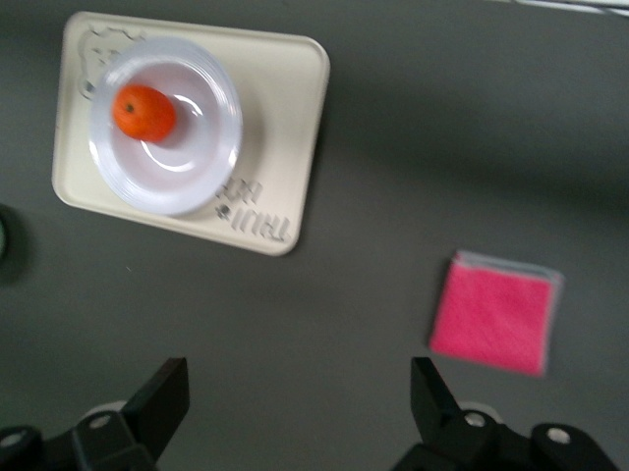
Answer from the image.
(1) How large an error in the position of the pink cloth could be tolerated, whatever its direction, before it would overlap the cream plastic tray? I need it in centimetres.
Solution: 18.8
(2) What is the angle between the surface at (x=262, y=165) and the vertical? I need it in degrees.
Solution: 89
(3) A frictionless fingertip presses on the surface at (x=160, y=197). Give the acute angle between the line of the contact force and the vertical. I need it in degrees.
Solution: 31
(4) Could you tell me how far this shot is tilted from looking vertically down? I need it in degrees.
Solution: 15
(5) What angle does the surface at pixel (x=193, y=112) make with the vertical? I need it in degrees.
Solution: 87
